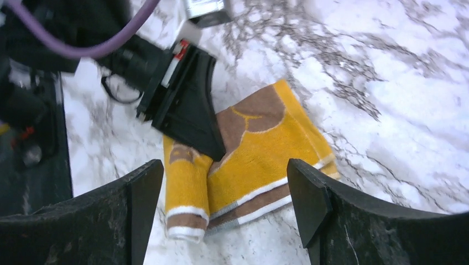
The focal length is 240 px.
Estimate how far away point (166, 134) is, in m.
0.26
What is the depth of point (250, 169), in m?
0.26
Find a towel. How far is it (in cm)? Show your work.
Pixel: (223, 192)
Endpoints: (165, 200), (314, 126)
Size in pixels = sqrt((314 - 165)^2 + (200 - 126)^2) = 166 px
True size ≈ 16.9 cm
Distance from the camera = focal length * true size / size in pixels = 240 * 16.9 / 166 = 24.4 cm
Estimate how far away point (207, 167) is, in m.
0.27
